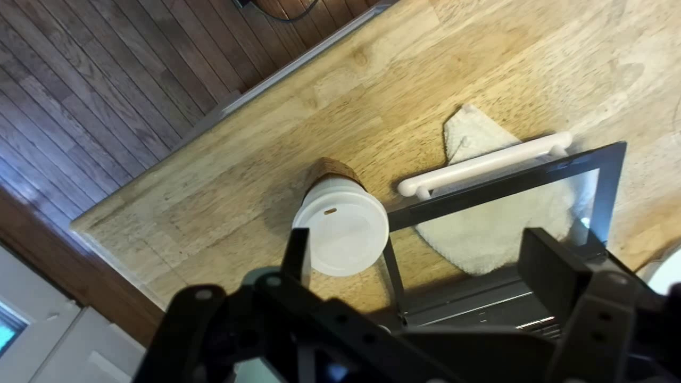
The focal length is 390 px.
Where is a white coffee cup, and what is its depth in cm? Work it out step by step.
Pixel: (343, 216)
Endpoints: (319, 270), (362, 187)
Size in pixels = sqrt((362 - 319)^2 + (270 - 187)^2) = 93 px
Physical size ≈ 8.7 cm
Depth = focal length * physical size / size in pixels = 390 * 8.7 / 93 = 36.5 cm
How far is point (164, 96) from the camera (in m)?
1.320
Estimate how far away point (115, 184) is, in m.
1.426
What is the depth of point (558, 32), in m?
0.415
